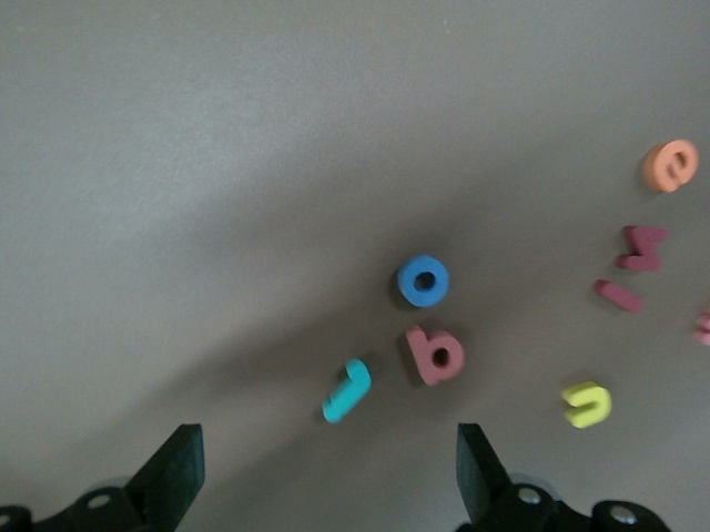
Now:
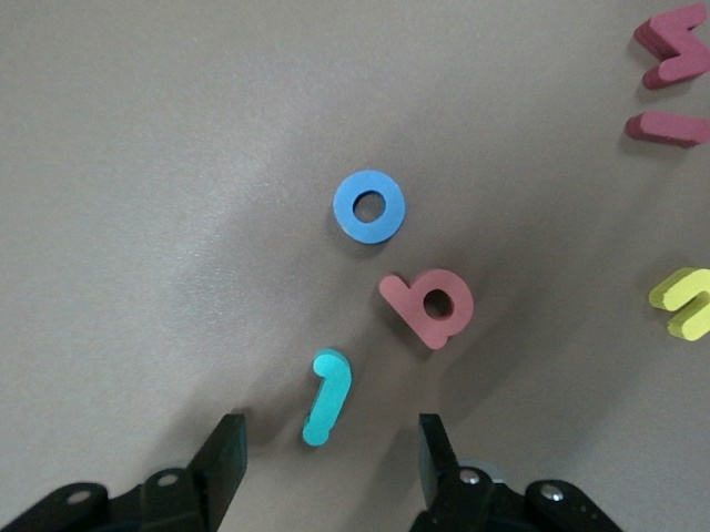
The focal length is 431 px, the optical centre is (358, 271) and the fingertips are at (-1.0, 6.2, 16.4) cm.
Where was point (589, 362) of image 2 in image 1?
[512, 420]
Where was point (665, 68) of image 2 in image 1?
[630, 260]
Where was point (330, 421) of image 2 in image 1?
[345, 409]
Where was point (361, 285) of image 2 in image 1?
[395, 327]
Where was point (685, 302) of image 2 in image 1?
[581, 403]
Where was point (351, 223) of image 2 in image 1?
[409, 288]
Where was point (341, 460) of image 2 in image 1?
[339, 434]
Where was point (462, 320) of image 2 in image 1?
[451, 372]
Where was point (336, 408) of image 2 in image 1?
[352, 402]
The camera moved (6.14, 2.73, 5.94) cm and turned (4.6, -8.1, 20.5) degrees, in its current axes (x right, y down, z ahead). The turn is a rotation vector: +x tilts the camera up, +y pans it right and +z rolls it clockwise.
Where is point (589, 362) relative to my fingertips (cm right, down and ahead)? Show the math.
In image 1: (512, 420)
Lens distortion: small
With the camera's turn undone = (512, 420) rotated by (-4.6, 8.1, -20.5) degrees = (644, 390)
Shift in x = 644 - 589 = 55 px
Pixels from centre = 644 - 358 = 286 px
Depth = (focal length × move right - pixels from centre × move ahead) / shift = (431 × 6.14 - 286 × 5.94) / 55 = (2646.34 - 1698.84) / 55 = 947.5 / 55 = 17.2 cm
Right of the camera = (x - centre x) × depth / focal length = (589 - 358) × 17.2 / 431 = 9.2 cm
Down from the camera = (y - centre y) × depth / focal length = (362 - 271) × 17.2 / 431 = 3.6 cm
Offset = (right, down, depth) - fingertips = (9.2, 3.6, 17.2) - (-1.0, 6.2, 16.4) = (10.2, -2.6, 0.8) cm
Between the fingers? no
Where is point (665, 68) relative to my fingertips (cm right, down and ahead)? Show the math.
In image 1: (630, 260)
Lens distortion: small
With the camera's turn undone = (630, 260) rotated by (-4.6, 8.1, -20.5) degrees = (702, 179)
Shift in y = 179 - 68 = 111 px
Pixels from centre = 179 - 271 = -92 px
Depth = (focal length × move down - pixels from centre × move ahead) / shift = (431 × 2.73 - (-92) × 5.94) / 111 = (1176.63 - (-546.48)) / 111 = 1723.11 / 111 = 15.5 cm
Right of the camera = (x - centre x) × depth / focal length = (665 - 358) × 15.5 / 431 = 11.0 cm
Down from the camera = (y - centre y) × depth / focal length = (68 - 271) × 15.5 / 431 = -7.3 cm
Offset = (right, down, depth) - fingertips = (11.0, -7.3, 15.5) - (-1.0, 6.2, 16.4) = (12.0, -13.5, -0.9) cm
Between the fingers? no
